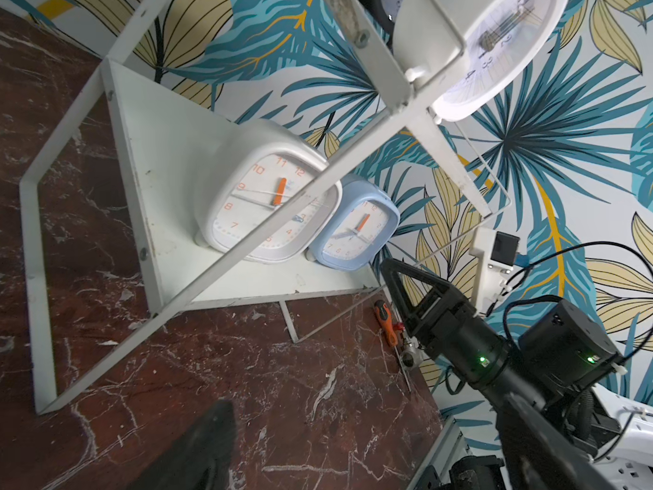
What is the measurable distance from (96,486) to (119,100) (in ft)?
0.892

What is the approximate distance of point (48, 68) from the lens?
431 millimetres

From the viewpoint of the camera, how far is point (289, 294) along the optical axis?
11.29 inches

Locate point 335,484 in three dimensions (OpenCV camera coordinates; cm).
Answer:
(1.5, 28.9, 42.5)

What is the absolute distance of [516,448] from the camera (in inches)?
3.20

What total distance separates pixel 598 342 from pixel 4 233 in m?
0.524

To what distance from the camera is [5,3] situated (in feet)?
1.453

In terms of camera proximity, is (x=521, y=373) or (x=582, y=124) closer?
(x=521, y=373)

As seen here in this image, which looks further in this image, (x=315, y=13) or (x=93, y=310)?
(x=315, y=13)

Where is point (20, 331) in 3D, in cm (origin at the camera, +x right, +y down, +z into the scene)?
(-23.8, 6.3, 28.6)

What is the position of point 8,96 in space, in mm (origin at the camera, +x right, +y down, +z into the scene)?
(-333, -149, 376)

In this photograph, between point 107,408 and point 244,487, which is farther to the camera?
point 244,487

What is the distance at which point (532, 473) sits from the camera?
0.075 meters

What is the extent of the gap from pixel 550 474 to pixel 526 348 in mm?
274

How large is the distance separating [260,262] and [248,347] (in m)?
0.204

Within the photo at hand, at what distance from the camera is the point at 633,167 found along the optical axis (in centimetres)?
58.2

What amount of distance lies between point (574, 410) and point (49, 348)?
47.3 centimetres

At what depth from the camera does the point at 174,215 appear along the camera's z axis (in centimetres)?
23.5

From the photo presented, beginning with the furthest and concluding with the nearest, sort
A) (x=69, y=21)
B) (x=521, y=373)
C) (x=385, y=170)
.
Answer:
(x=385, y=170)
(x=69, y=21)
(x=521, y=373)

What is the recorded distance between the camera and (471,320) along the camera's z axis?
0.302 m

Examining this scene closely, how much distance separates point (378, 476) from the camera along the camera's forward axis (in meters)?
0.491

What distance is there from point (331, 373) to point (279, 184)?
385 mm

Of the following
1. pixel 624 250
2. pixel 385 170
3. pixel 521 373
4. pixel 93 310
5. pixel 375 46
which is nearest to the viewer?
pixel 375 46
